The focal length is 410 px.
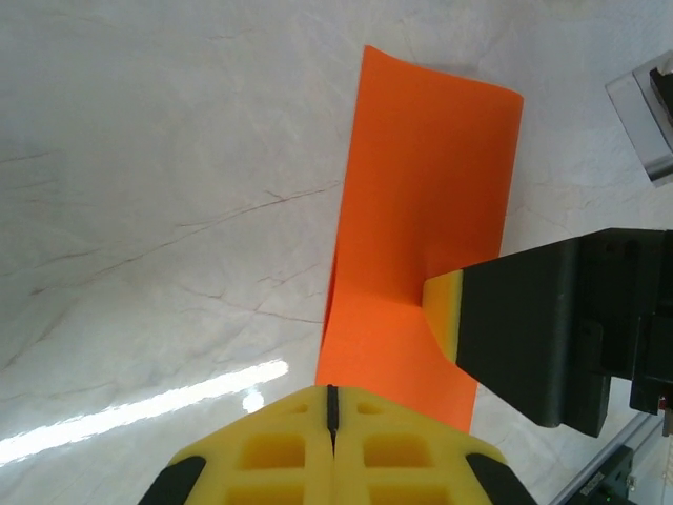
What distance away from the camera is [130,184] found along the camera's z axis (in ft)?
0.375

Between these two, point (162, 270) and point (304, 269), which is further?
point (304, 269)

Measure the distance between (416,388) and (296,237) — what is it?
0.350 ft

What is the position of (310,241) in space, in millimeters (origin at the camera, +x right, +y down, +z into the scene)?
(-7, -5, 155)

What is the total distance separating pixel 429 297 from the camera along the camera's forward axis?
6.94 inches

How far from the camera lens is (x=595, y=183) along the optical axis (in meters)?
0.312

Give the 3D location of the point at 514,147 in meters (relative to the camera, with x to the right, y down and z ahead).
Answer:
(0.102, -0.059, 0.228)

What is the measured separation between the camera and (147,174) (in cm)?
11.7

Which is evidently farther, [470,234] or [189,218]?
[470,234]

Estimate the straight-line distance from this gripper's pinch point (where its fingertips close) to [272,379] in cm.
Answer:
6.5

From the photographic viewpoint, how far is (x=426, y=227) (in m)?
0.192

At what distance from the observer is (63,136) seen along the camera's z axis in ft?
0.338

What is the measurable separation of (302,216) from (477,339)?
0.248 feet

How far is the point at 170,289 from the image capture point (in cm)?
12.5

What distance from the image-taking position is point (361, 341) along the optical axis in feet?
0.584

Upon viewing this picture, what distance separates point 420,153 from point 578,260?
83 mm

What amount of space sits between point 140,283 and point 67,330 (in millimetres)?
22

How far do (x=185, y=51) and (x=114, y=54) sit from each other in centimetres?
2.0

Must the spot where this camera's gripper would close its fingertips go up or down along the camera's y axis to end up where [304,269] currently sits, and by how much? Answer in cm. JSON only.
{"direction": "up", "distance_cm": 2.9}

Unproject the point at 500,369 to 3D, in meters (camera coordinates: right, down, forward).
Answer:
(0.057, 0.039, 0.137)

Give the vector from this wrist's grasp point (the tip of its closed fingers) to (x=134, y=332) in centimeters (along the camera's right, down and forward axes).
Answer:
(-5.8, -1.2, 2.7)

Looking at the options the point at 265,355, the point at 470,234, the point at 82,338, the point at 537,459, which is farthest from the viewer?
the point at 537,459

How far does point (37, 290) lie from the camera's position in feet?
0.341

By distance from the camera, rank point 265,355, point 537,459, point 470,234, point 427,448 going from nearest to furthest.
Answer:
1. point 427,448
2. point 265,355
3. point 470,234
4. point 537,459

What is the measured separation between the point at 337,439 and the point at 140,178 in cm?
8.9

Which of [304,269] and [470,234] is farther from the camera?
[470,234]

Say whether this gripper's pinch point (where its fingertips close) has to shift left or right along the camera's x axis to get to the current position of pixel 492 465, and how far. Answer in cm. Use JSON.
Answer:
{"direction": "right", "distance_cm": 2.3}
